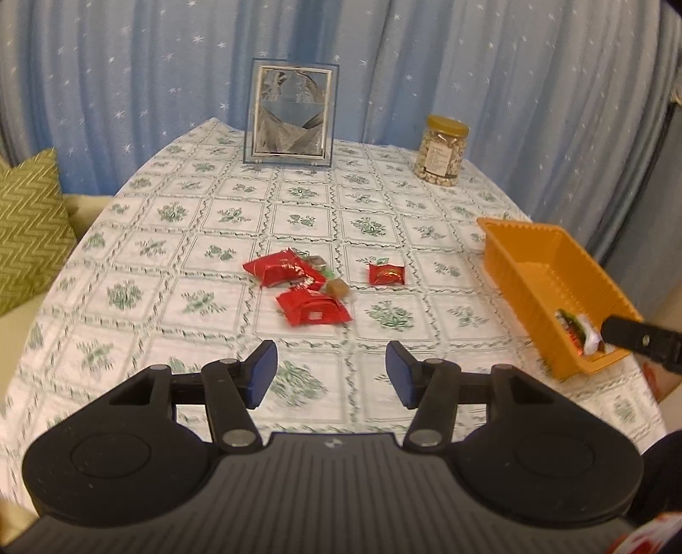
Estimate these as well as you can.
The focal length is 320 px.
Distance of the spot at pixel x=70, y=232 from the lens (mm)? A rough figure will do.
690 mm
Looking at this photo, would you say the spot at pixel x=173, y=274 is nearer to the camera than the spot at pixel x=99, y=326?
no
Now find how far the spot at pixel x=99, y=326 is from the spot at pixel x=218, y=228. Give it in mm. A rough figure will do.
215 mm
